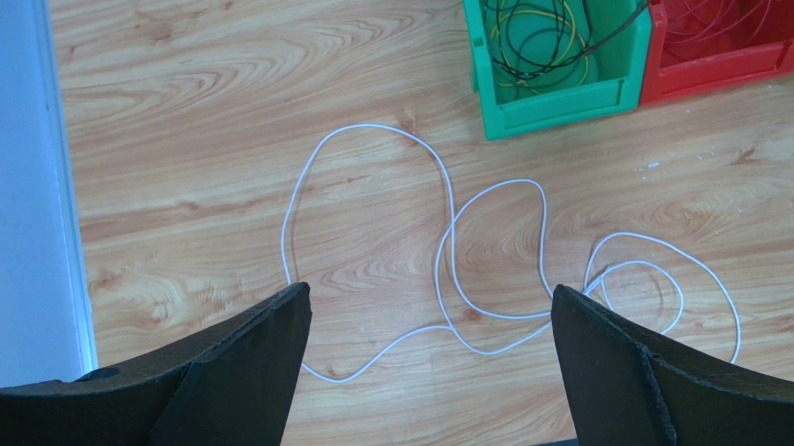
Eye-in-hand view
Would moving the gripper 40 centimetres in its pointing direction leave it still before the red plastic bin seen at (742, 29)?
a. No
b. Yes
a
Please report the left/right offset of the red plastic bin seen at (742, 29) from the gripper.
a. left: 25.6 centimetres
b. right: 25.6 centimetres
b
